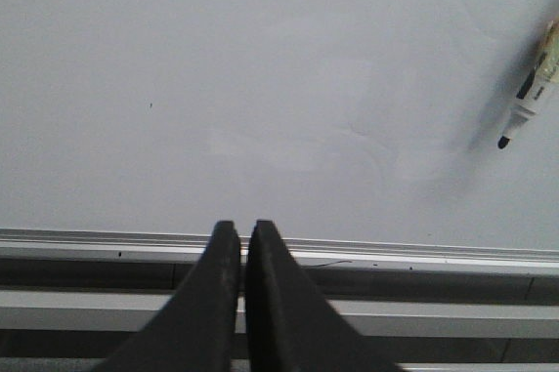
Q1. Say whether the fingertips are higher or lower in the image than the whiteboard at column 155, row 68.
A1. Lower

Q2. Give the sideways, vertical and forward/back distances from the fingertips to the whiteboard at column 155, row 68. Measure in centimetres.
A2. Left 4.8 cm; up 0.4 cm; forward 16.3 cm

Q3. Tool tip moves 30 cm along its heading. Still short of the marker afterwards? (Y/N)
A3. N

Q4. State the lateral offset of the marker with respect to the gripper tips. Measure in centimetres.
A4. Right 16.2 cm

